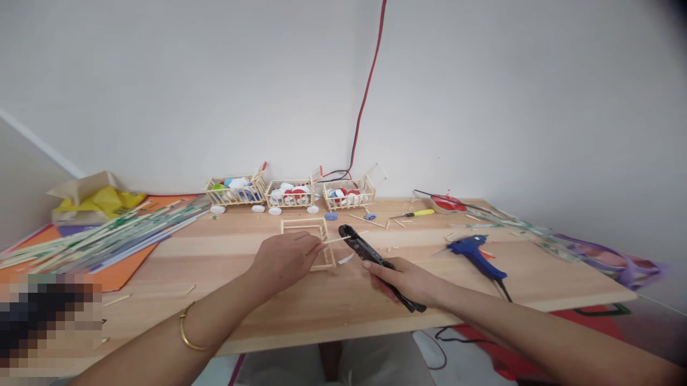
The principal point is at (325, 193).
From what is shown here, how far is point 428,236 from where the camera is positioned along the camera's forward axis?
435 mm

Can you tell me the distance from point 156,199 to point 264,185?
308 mm

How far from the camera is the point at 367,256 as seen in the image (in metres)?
0.290

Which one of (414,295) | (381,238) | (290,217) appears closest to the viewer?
(414,295)

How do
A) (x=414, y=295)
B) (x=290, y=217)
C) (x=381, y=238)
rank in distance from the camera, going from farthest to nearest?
(x=290, y=217), (x=381, y=238), (x=414, y=295)

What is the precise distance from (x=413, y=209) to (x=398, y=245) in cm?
19.2

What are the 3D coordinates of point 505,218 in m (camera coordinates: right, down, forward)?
(0.564, 0.104, 0.534)

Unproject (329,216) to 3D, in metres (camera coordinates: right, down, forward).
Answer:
(0.009, 0.082, 0.444)

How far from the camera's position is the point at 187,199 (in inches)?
18.15

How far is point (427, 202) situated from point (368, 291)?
42.3 centimetres

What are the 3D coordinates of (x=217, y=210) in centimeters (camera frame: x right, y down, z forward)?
(-27.2, 5.9, 42.7)

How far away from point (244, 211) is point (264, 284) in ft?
0.961

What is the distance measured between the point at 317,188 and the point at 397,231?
26.5 centimetres

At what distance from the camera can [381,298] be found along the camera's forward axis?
0.959 ft

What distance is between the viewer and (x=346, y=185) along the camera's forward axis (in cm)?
48.8

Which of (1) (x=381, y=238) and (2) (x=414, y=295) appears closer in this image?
(2) (x=414, y=295)

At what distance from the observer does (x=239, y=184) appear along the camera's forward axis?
0.408 m

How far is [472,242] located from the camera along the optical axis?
39.9 cm

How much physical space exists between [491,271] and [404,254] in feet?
0.546

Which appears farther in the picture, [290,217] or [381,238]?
[290,217]

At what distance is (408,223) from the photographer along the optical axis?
47.1 centimetres

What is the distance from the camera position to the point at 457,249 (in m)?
0.387
